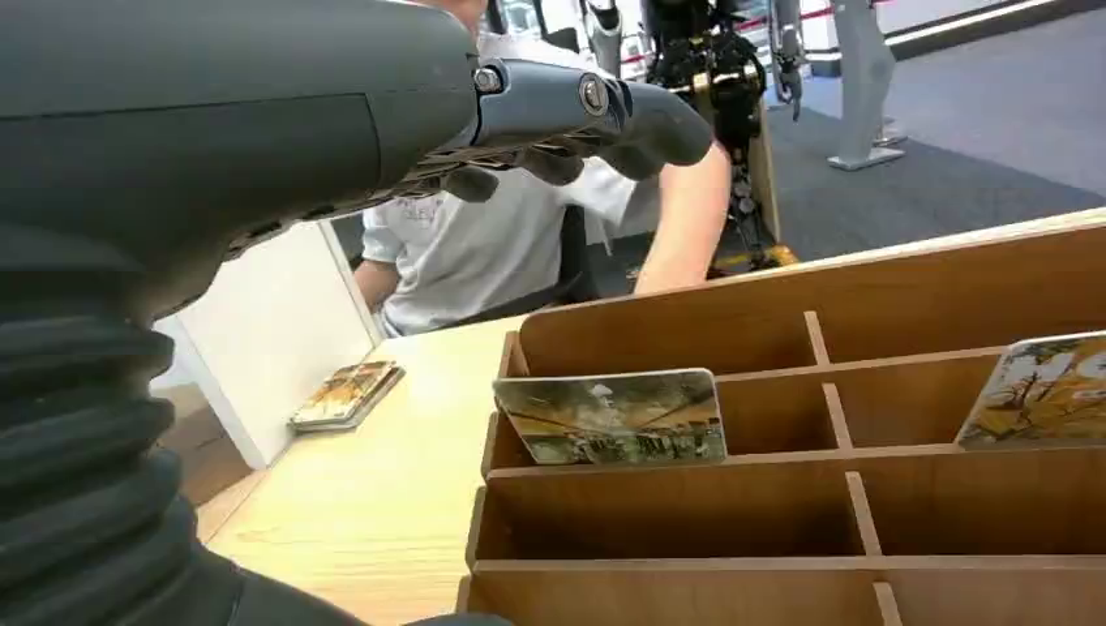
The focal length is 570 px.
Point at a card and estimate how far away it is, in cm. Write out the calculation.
Pixel: (611, 417)
Endpoints: (513, 424), (720, 414)
Span in pixels = √((720 − 513)² + (424 − 414)²) = 207 px
True span ≈ 5.1 cm
Distance from the camera = focal length × true span ÷ span in pixels = 570 × 5.1 ÷ 207 = 14.0 cm
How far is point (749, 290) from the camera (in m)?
0.172
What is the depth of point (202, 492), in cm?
39.0
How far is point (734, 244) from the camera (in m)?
1.795
